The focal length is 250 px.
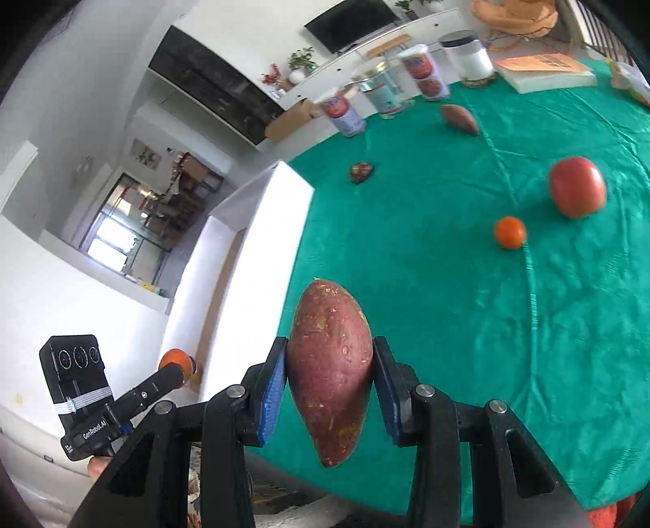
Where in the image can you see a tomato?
(576, 187)

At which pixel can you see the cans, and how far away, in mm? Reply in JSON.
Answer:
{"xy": [343, 109], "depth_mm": 455}

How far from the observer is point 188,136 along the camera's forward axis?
3358mm

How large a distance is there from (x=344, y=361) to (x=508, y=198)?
27.6 cm

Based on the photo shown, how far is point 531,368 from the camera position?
0.499ft

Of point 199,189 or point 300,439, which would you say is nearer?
point 300,439

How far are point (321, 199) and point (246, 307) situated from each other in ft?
0.84

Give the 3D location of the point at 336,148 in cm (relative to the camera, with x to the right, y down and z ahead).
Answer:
(1.9, -31.1, 53.6)

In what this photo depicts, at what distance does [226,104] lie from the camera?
2.55 m

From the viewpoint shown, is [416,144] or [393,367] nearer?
[393,367]

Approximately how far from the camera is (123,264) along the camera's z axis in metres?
3.94

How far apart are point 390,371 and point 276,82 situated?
132.27 inches

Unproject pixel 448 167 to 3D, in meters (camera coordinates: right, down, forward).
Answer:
(0.171, -0.161, 0.304)

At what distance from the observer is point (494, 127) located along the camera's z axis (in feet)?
0.89

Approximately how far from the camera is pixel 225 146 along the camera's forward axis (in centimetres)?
380.4

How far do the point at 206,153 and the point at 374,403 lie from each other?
4.66 meters

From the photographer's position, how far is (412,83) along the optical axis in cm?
38.9

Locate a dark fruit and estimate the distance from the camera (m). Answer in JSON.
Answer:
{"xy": [362, 172], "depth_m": 0.402}

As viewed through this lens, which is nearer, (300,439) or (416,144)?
(300,439)

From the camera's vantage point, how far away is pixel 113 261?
148.87 inches

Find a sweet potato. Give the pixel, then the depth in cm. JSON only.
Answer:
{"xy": [330, 368], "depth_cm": 8.8}
